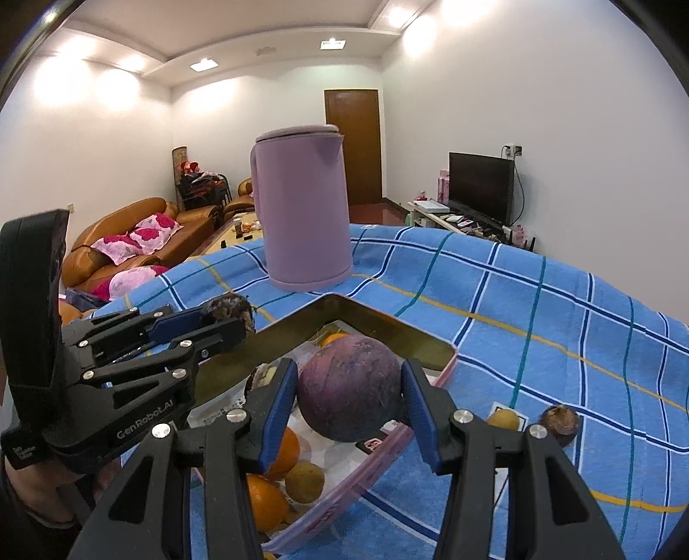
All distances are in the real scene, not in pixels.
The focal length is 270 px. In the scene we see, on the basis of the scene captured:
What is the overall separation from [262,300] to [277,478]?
0.255 m

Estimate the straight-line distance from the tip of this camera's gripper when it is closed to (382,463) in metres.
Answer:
0.072

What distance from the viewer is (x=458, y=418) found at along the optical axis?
0.237 ft

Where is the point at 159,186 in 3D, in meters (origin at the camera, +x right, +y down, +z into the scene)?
(-2.812, -1.642, 2.955)

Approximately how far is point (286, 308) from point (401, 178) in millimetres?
3650

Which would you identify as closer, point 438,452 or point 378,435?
point 438,452

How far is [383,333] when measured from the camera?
255 millimetres

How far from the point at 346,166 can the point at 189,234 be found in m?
2.755

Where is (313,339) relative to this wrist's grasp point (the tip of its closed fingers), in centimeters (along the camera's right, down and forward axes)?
(-3.8, 0.9, 15.3)

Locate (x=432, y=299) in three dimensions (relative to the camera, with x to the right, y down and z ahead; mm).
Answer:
(112, 4, 335)

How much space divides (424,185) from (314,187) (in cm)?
287.0

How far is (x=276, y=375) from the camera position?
4.03 inches

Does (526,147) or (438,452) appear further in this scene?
(526,147)

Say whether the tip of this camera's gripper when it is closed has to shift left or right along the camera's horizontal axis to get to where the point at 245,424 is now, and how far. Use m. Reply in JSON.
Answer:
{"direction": "left", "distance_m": 0.033}

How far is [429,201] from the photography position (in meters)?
2.273

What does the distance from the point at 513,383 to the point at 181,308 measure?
43.6 cm

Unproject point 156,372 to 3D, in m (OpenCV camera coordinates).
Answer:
(-0.096, 0.038, 0.104)

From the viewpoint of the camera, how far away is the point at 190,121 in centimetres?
306.5

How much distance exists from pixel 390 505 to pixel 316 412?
103 millimetres

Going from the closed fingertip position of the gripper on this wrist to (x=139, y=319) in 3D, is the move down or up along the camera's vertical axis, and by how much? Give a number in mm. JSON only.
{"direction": "up", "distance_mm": 21}

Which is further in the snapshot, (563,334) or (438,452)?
(563,334)

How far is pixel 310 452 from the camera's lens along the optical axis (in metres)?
0.170

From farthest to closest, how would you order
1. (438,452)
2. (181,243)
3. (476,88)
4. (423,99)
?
(423,99) → (181,243) → (476,88) → (438,452)

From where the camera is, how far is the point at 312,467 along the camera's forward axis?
0.141 meters

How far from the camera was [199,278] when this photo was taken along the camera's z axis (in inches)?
15.09

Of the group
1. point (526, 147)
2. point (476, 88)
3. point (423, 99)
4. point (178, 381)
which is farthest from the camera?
point (423, 99)

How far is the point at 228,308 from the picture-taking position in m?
0.165
